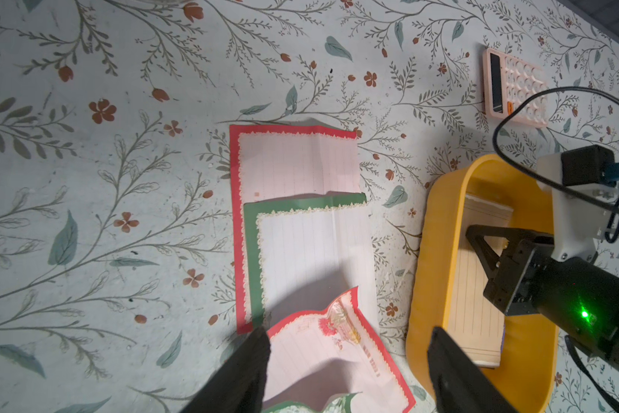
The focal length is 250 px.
The range from the camera to the stationery paper near <306, 237> is 23.4 cm.
The separation between the fingertips and the yellow storage box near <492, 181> measures 27.0 cm.
The lateral move that lines the hand up with the stationery paper near <306, 237> is 3.8 cm left.
